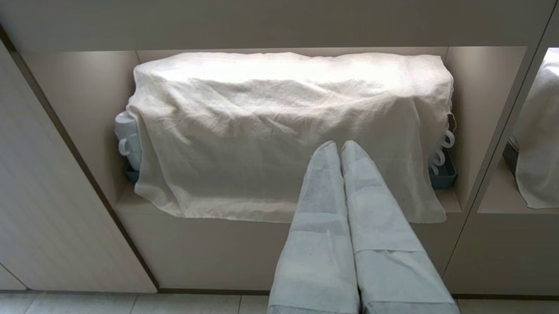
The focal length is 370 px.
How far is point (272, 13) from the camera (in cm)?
53.0
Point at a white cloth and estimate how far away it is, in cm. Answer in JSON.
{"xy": [290, 119], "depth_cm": 81.2}
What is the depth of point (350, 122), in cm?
79.6
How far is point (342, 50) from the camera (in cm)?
92.3
